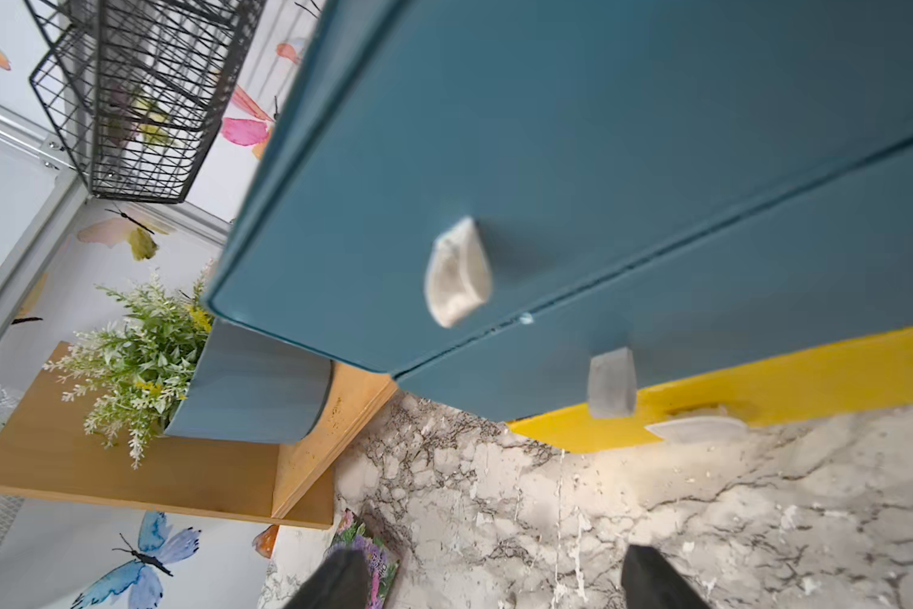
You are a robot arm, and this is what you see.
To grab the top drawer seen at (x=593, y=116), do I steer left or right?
right

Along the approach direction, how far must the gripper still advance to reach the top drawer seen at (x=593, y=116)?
approx. 1.6 centimeters

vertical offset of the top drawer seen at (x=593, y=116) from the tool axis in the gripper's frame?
up 8.9 centimeters

